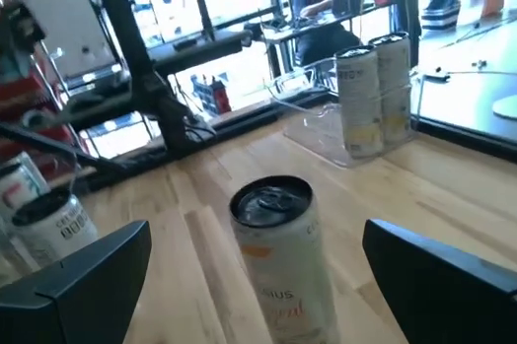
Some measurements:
Input: Next: overall length of the silver soda can at <357, 62>. Roughly is fine.
Output: 162mm
Input: Planning a pinch grasp: is the silver soda can at <357, 62> narrower than the 70mm finger gap?
Output: yes
Input: Estimate depth: the silver soda can at <357, 62>. Roughly is fine.
Output: 431mm
